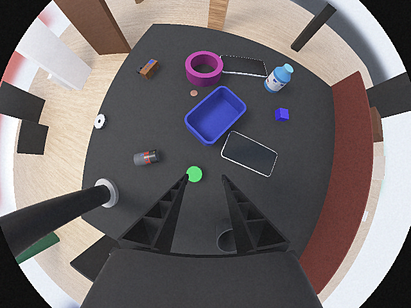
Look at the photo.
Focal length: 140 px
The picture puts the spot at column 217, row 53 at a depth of 15 inches.
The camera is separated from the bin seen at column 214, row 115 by 14 inches.
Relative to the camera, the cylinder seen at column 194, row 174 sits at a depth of 13 inches.
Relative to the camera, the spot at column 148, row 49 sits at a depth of 14 inches.
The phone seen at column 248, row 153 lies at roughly 14 inches from the camera.
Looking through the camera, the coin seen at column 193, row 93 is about 14 inches away.
